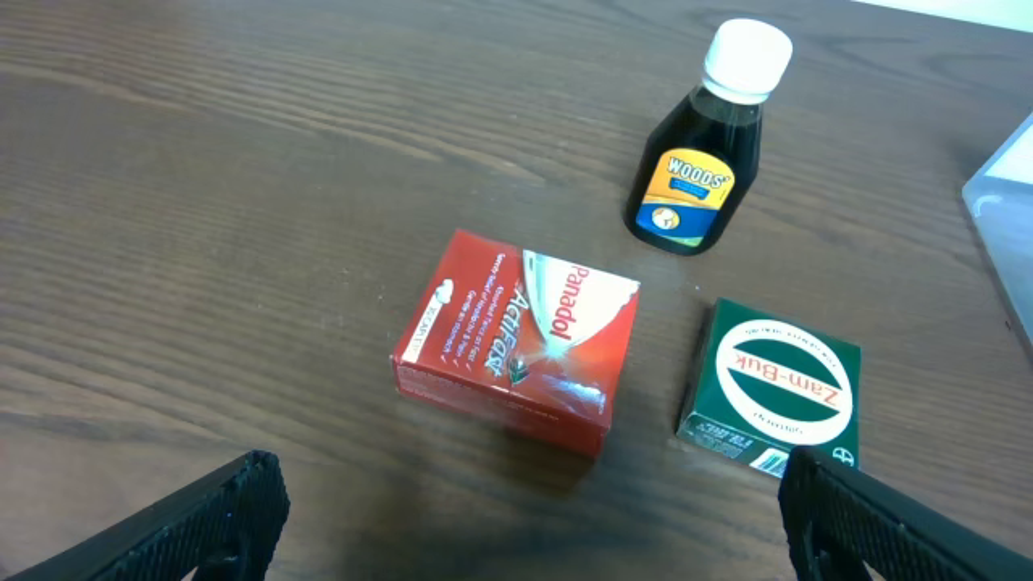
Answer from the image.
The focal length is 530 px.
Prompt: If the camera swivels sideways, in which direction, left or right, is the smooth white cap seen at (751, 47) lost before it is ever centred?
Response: left

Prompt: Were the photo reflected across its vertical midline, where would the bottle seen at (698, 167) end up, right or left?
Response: left

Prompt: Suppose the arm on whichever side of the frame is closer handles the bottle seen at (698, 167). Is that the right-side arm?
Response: yes

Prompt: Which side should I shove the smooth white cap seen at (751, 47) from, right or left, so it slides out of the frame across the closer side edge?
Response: left

